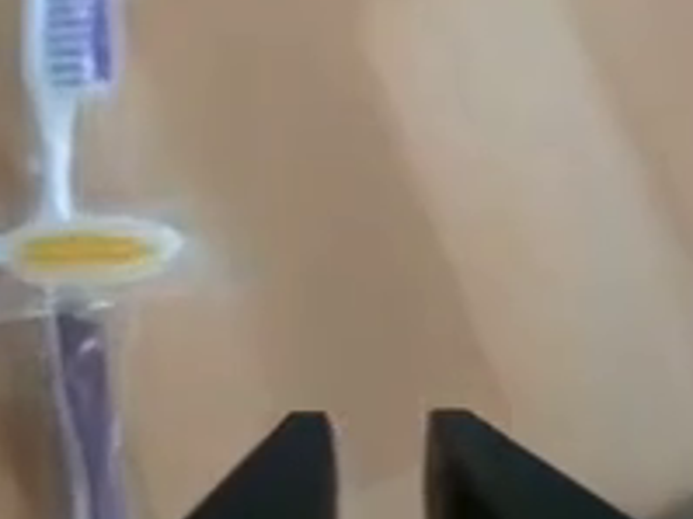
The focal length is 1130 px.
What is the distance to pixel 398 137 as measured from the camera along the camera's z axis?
0.770ft

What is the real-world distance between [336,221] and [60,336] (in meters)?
0.06

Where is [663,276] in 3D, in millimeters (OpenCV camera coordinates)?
(67, 4, 245)

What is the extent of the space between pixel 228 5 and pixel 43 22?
0.04 metres

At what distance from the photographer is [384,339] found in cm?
23.1

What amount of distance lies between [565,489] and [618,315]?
0.16m

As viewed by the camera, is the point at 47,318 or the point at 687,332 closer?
the point at 47,318

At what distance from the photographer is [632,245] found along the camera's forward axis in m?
0.24

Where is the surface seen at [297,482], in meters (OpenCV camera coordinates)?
(-0.004, 0.017, 0.088)

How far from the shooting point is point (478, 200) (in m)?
0.24

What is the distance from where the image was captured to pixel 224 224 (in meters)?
0.23

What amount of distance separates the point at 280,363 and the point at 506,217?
0.06 m

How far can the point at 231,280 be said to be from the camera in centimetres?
22.4

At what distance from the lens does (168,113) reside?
224mm

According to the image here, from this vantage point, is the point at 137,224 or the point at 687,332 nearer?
the point at 137,224

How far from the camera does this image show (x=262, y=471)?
0.297 feet

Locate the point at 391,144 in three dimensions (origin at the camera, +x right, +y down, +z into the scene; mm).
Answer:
(9, -23, 234)

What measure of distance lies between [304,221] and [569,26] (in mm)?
72

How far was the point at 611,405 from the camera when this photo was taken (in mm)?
240

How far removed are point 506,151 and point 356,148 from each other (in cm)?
3.2
